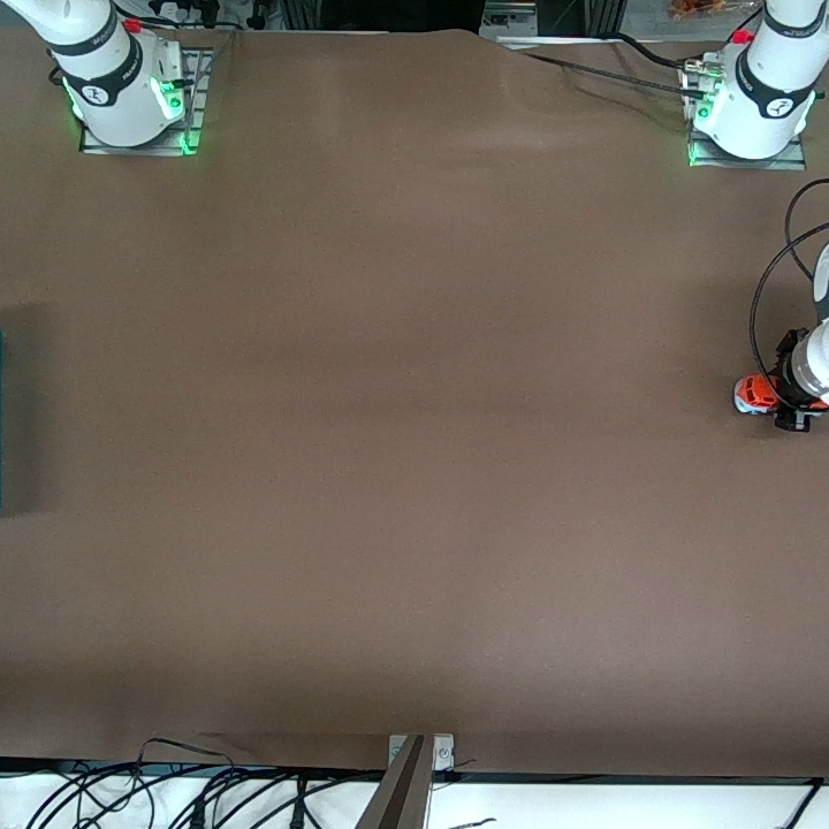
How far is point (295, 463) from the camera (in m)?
1.08
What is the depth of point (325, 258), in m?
1.19
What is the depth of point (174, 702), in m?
0.98
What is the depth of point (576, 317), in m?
1.15
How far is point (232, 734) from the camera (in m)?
0.97
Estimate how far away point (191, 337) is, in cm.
114.5
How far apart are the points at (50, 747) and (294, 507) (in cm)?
43.0
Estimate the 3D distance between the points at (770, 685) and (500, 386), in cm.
54.2
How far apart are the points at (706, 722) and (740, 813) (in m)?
0.11
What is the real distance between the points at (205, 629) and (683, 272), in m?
0.88
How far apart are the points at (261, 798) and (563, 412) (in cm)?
65.4
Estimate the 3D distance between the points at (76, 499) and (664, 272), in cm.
94.3
